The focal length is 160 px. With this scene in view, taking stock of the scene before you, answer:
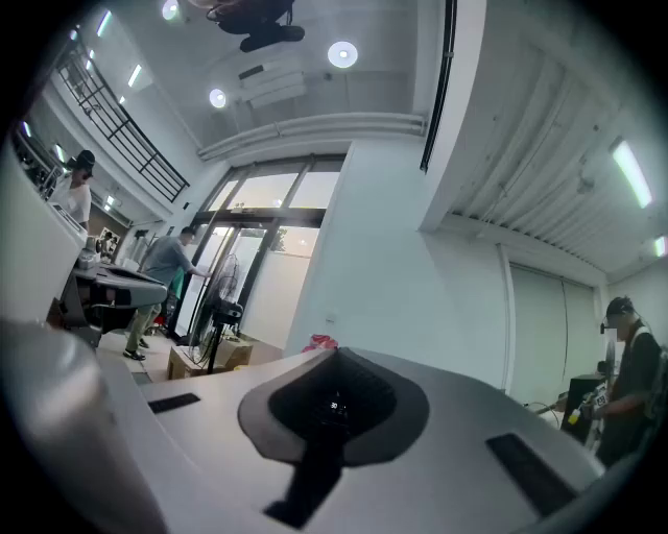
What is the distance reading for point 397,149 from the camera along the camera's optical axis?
8.390 feet

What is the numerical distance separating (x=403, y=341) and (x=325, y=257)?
1226 mm

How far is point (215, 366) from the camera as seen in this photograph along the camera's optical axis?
4.090ft

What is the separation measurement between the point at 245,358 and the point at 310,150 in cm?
424.5

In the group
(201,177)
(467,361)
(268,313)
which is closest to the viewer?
(467,361)

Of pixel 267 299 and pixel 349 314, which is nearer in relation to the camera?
pixel 349 314

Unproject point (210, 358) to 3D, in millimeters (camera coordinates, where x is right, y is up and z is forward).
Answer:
(-973, -681, 938)

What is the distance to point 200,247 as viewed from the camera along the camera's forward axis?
273.8 cm

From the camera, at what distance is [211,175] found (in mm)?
3274

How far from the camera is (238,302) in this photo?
2156mm

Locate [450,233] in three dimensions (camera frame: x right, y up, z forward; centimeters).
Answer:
(144.7, 47.1, 174.3)

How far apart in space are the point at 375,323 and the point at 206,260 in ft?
10.635

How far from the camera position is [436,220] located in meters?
1.586

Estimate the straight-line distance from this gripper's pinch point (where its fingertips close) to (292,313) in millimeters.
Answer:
2024

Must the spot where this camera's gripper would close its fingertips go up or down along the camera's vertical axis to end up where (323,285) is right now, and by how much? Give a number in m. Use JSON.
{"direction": "down", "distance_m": 0.113}

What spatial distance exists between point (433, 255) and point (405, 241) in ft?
1.198

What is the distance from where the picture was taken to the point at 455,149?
33.51 inches

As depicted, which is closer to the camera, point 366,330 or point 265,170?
point 366,330

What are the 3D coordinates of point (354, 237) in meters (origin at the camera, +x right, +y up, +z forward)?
(0.215, 0.396, 1.885)

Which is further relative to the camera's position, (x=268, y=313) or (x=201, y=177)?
(x=201, y=177)

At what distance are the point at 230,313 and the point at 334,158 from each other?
3735 millimetres

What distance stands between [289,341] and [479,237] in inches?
102.03

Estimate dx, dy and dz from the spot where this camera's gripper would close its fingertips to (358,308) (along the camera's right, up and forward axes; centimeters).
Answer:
(22.7, -33.1, 145.6)

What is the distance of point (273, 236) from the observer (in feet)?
8.331

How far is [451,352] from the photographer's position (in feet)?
4.151

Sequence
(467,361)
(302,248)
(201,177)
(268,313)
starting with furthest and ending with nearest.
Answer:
(201,177)
(302,248)
(268,313)
(467,361)

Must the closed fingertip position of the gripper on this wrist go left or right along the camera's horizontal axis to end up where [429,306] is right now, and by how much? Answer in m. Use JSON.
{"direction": "right", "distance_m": 0.954}
